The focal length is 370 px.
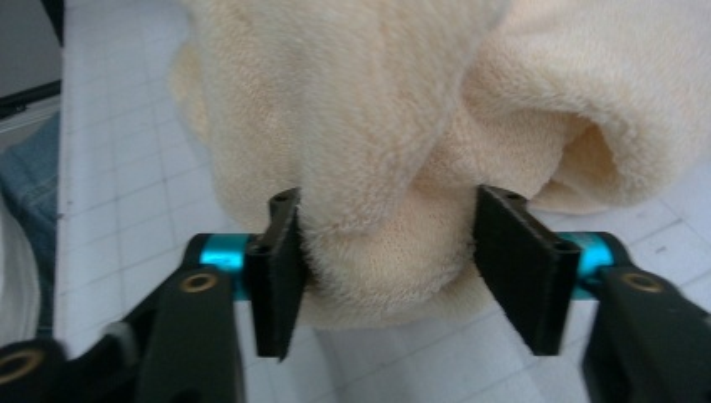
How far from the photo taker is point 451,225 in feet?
0.321

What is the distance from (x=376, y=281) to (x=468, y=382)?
5.8 cm

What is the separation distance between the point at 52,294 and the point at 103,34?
175 millimetres

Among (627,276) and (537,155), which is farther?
(537,155)

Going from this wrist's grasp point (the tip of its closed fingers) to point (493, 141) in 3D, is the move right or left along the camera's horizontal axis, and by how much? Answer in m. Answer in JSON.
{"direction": "right", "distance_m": 0.027}

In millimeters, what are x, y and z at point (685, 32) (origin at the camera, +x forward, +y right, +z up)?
(88, 80, 41)

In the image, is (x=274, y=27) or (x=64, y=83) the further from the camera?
(x=64, y=83)

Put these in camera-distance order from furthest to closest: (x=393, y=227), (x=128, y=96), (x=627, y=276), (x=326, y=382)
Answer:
(x=128, y=96) > (x=326, y=382) > (x=393, y=227) > (x=627, y=276)

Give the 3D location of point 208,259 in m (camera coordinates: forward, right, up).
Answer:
(0.077, -0.031, -0.012)

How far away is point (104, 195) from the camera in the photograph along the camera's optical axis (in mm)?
173

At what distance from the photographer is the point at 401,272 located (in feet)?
0.300

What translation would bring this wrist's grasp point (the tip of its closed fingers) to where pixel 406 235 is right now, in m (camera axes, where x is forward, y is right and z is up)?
(-0.019, 0.004, -0.002)

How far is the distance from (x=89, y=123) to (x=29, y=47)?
5.221 feet

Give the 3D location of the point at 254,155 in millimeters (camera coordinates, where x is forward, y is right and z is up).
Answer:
(104, -29, 13)

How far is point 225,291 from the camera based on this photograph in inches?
2.56

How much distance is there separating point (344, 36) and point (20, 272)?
25.9cm

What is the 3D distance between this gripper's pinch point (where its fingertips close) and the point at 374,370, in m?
0.052

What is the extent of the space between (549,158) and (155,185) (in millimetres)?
166

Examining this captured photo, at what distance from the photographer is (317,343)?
0.423 ft

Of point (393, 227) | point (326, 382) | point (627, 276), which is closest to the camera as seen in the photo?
point (627, 276)

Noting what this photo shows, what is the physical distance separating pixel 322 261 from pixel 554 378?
3.48 inches

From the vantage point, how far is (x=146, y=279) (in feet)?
0.487

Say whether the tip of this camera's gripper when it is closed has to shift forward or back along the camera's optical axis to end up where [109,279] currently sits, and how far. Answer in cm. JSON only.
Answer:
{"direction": "forward", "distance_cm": 3.7}

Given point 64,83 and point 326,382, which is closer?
point 326,382

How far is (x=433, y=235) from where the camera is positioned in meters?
0.096

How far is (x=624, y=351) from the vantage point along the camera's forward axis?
0.182 ft

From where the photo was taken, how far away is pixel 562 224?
13.7 cm
